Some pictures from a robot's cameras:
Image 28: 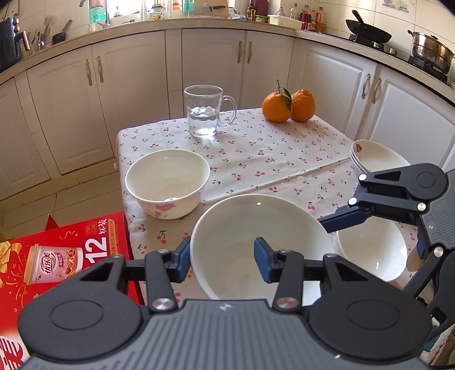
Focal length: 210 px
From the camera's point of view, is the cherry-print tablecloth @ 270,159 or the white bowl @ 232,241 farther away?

the cherry-print tablecloth

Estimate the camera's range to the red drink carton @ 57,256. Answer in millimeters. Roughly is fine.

237 mm

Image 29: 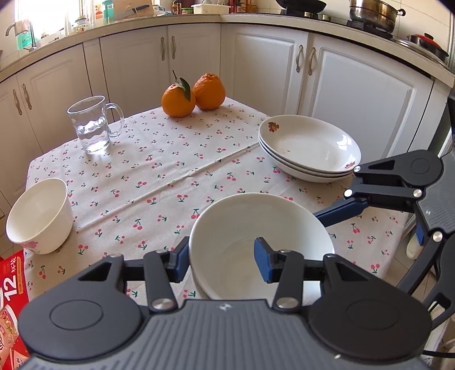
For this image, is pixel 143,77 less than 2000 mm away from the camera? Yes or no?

yes

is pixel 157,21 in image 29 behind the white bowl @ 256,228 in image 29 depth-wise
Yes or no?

yes

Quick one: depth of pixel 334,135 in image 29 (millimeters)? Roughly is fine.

365 mm

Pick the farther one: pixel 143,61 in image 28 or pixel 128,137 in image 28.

pixel 143,61 in image 28

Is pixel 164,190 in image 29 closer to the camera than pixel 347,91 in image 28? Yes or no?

yes

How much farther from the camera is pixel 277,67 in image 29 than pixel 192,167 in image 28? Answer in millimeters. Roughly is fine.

640 mm

